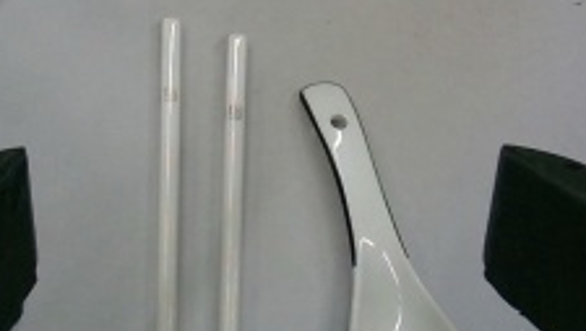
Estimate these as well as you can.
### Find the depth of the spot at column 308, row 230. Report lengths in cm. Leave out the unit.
19.6

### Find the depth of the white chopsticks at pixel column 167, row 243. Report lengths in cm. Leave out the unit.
18.3

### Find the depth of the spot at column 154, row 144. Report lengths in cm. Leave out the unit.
19.2

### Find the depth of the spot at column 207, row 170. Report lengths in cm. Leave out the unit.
19.4

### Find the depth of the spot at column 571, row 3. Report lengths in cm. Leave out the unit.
25.4

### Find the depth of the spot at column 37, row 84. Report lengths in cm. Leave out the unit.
18.9

